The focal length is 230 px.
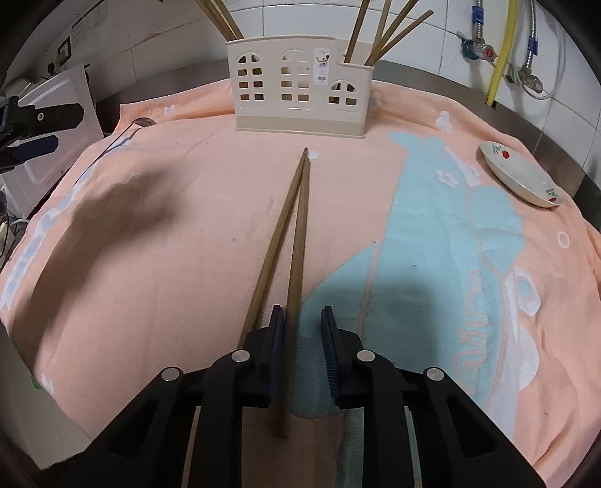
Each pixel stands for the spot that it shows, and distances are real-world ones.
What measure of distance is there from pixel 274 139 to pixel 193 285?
0.22 metres

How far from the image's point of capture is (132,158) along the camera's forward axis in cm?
26.0

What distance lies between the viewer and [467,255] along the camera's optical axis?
0.16 m

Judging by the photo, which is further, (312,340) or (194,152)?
(194,152)

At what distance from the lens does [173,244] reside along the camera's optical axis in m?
0.16

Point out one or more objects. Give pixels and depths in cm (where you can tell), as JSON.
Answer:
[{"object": "small white dish", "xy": [521, 176]}, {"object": "cream utensil holder", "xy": [300, 94], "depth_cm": 24.6}, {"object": "peach towel", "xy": [169, 225], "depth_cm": 17.7}]

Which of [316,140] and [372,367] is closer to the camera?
[372,367]

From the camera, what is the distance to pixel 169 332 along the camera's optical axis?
0.12 metres

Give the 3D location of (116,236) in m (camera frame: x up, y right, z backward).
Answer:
(0.018, -0.176, -0.169)

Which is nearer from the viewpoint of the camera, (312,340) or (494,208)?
(312,340)

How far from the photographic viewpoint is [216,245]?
0.535 ft

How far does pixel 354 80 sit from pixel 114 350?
36.0 centimetres

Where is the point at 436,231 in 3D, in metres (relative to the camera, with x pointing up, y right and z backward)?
(0.020, 0.118, -0.174)

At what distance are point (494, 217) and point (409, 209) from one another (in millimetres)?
121

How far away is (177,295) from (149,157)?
0.25 m

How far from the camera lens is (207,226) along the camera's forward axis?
6.91 inches

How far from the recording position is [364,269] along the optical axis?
152mm

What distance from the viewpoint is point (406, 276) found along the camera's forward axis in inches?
5.80
